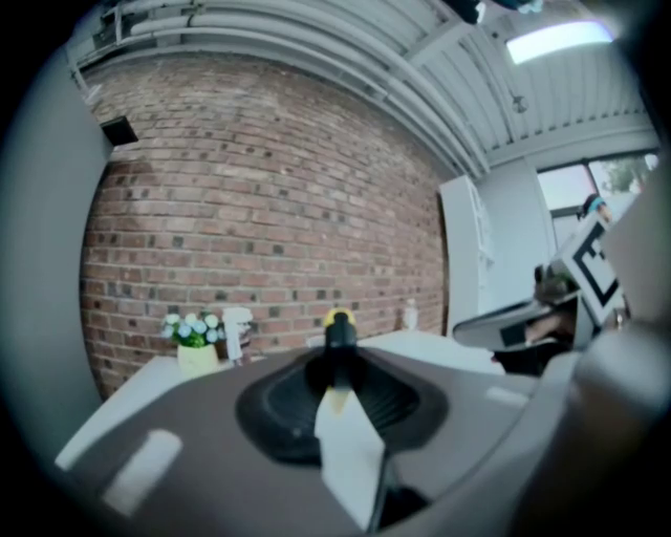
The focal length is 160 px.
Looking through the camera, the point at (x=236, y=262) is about 0.487 meters away.
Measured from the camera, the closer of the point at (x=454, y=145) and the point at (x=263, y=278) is the point at (x=263, y=278).
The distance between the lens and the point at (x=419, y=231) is 1.030 meters.
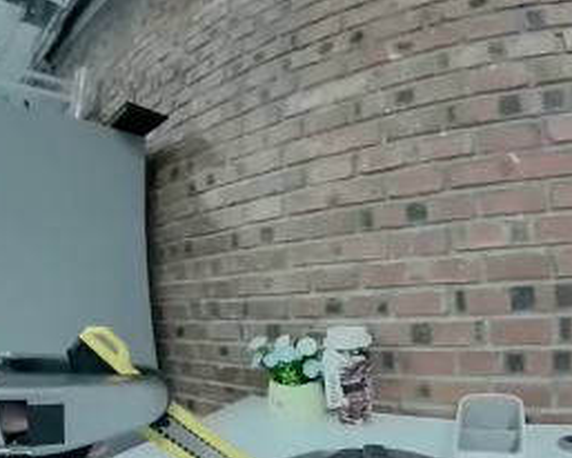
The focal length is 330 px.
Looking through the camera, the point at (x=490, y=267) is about 0.499 meters away.
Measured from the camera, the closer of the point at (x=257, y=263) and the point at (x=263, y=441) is the point at (x=263, y=441).
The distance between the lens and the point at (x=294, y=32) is 0.799 meters.
